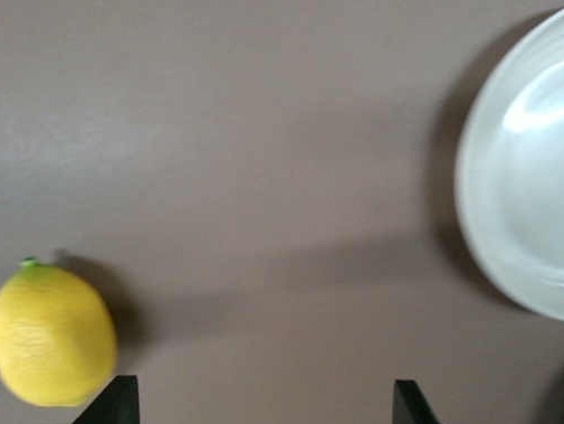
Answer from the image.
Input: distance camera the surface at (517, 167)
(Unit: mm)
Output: 267 millimetres
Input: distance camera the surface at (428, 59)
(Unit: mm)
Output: 265 millimetres
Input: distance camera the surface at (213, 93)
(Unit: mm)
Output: 269 millimetres
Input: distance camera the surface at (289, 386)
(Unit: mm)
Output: 304 millimetres
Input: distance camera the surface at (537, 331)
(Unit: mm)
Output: 296 millimetres
